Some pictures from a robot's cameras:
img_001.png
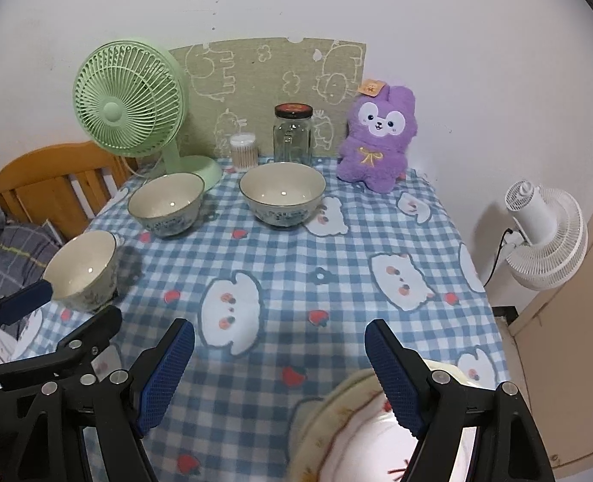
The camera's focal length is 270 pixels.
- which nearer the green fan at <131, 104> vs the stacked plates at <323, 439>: the stacked plates
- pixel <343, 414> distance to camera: 18.1 cm
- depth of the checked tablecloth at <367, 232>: 41.1 cm
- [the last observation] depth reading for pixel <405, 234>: 41.1 cm
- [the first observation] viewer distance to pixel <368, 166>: 46.9 cm
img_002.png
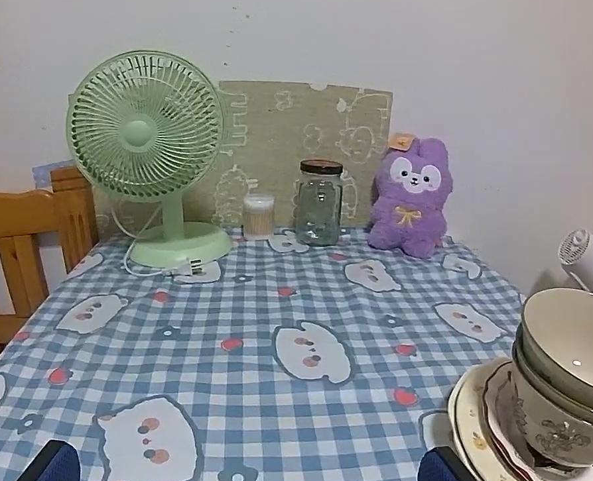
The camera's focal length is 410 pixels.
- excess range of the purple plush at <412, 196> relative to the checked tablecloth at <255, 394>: 34.2 cm
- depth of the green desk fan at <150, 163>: 50.3 cm
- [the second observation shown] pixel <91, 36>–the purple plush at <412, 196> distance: 63.4 cm
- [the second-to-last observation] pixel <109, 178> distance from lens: 61.1 cm
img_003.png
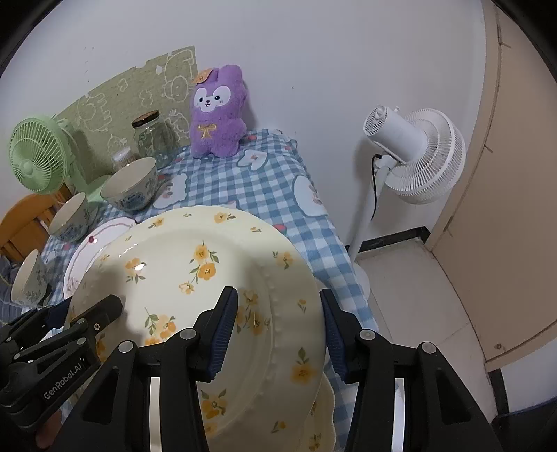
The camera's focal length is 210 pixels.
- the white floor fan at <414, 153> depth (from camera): 42.4 cm
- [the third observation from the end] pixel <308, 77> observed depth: 46.7 cm
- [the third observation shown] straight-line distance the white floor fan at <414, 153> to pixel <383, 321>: 75.2 cm
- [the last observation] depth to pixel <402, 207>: 91.2 cm
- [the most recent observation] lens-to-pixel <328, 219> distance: 28.9 cm
